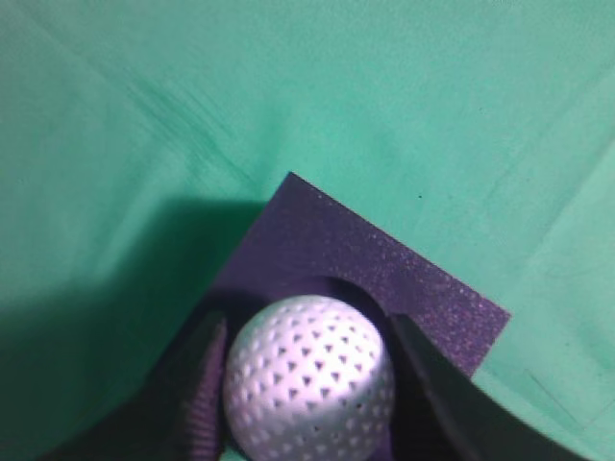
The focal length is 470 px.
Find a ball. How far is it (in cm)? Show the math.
Location: (309, 379)
Edge pixels: (224, 377), (393, 377)
Apparent size = 393 - 224 = 169 px
Real size: about 3.6 cm
Depth = focal length * real size / apparent size = 470 * 3.6 / 169 = 10.0 cm
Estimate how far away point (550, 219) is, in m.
0.229
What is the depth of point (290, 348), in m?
0.099
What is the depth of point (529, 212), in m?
0.231
